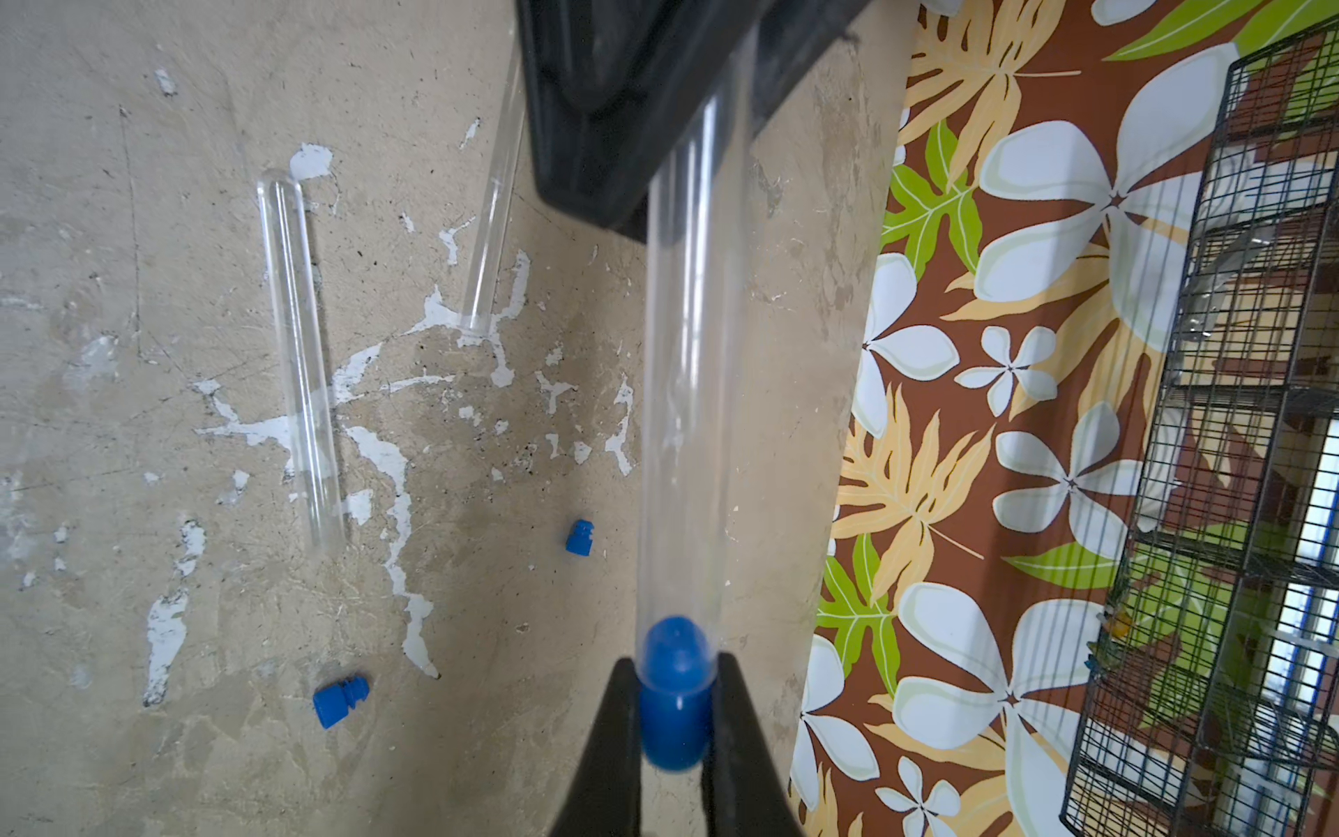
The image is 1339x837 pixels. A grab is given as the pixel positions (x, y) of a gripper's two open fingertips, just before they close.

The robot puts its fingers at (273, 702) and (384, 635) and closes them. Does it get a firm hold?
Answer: No

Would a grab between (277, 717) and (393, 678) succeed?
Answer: Yes

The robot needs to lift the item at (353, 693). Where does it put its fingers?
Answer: [[331, 660], [350, 721]]

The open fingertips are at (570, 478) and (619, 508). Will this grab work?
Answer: No

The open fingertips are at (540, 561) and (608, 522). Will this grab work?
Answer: Yes

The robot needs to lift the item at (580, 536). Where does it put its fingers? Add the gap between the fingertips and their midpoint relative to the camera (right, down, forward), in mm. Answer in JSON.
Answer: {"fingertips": [[553, 579], [596, 488]], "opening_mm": 61, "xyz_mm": [-62, 72, 315]}

